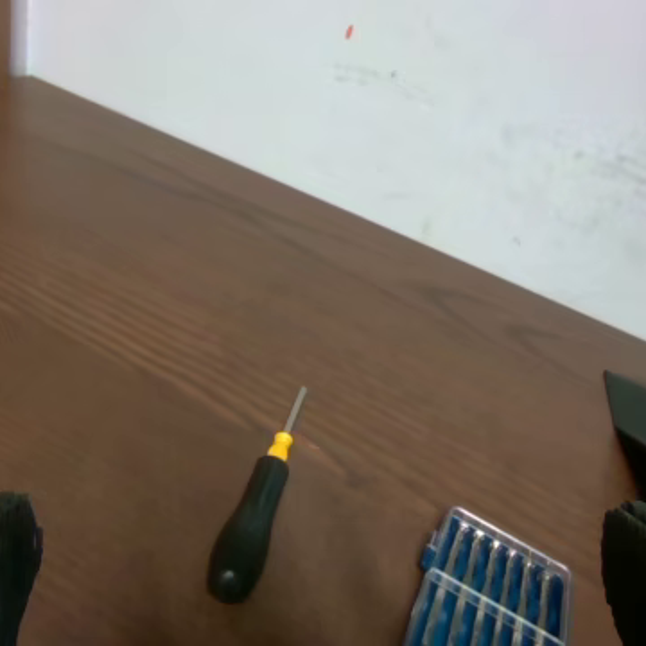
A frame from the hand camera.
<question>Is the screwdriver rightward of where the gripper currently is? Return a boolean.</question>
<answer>False</answer>
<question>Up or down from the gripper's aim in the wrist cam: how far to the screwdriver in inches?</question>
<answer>down by 5.0</answer>
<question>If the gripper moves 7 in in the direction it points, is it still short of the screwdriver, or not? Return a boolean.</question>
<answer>False</answer>
